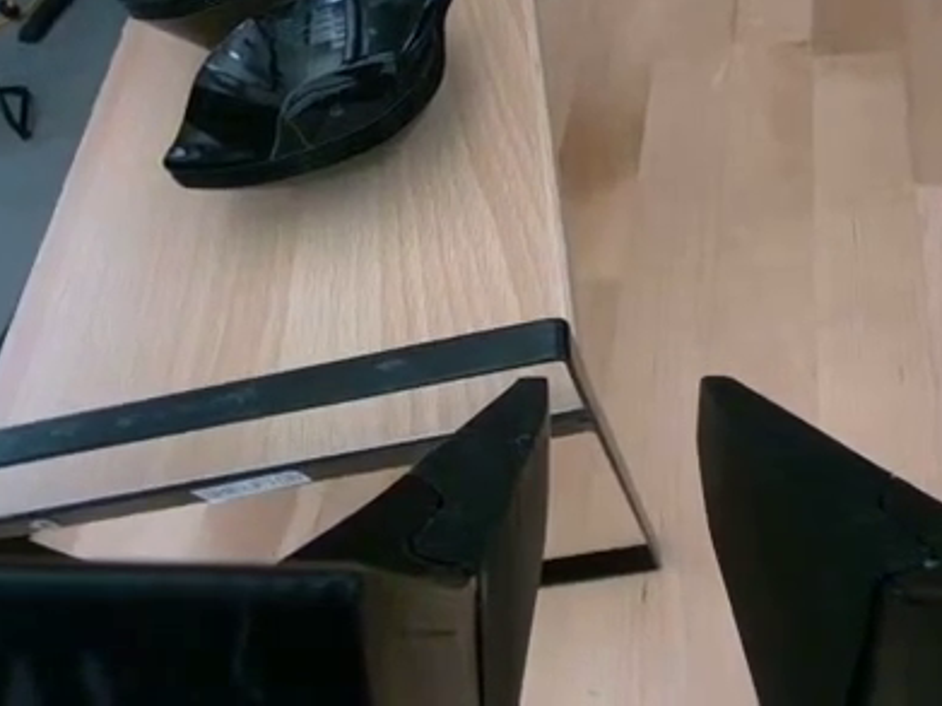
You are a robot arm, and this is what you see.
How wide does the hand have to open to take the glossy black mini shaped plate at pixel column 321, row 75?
Around 9.0 centimeters
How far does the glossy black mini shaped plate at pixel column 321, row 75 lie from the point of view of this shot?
Around 25.5 centimeters
